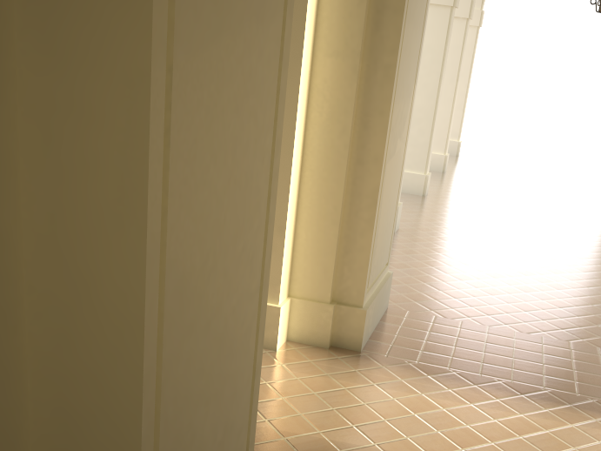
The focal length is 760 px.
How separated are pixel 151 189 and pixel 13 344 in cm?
75

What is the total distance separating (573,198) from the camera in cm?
1783

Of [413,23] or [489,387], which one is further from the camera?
[413,23]

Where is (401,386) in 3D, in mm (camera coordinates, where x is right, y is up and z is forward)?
(875, -1384, 6480)

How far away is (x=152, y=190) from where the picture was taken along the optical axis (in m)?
2.52

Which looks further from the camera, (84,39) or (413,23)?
(413,23)

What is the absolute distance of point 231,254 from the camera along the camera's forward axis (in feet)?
11.0

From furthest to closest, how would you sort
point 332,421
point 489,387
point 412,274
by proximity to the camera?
point 412,274 > point 489,387 > point 332,421

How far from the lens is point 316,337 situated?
7172 millimetres

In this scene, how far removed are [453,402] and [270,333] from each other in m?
1.80

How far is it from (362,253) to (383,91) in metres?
1.42

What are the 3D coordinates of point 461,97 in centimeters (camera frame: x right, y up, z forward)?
(468, 365, 2277)

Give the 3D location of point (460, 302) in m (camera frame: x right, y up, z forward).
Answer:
(1.92, -0.91, 9.03)

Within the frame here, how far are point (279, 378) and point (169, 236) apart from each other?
3912 millimetres

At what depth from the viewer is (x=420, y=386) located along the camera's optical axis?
6520 millimetres

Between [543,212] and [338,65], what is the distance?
33.1 feet

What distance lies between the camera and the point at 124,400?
2.68 m

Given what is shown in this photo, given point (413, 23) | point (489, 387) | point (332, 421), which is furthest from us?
point (413, 23)

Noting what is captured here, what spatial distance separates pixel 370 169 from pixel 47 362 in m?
4.51

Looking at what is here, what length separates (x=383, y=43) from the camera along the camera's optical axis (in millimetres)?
6646

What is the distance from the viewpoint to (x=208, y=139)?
2914 millimetres

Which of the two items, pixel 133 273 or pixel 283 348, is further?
pixel 283 348

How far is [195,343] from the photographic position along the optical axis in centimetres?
308
